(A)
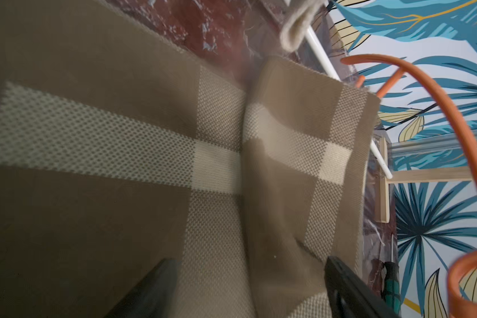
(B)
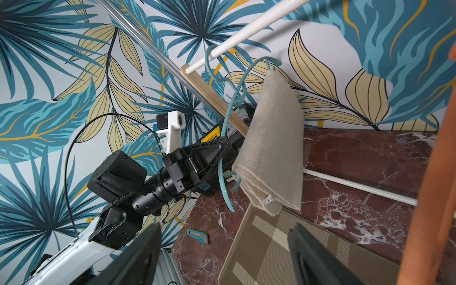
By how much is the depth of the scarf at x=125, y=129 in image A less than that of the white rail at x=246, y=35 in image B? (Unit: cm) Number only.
10.4
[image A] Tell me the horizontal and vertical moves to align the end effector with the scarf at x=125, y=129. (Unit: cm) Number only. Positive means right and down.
-6.8, -5.4
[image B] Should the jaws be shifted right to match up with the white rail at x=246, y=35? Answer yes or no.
yes
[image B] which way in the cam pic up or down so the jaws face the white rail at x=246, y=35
up
